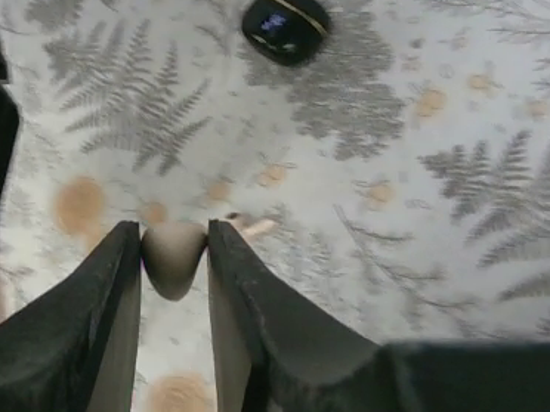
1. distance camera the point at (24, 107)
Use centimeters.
44.6
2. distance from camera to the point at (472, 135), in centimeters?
35.7
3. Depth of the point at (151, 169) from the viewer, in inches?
15.9
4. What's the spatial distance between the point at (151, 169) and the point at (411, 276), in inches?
6.7
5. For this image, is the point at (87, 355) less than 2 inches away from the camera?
no
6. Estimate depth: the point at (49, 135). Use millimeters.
433
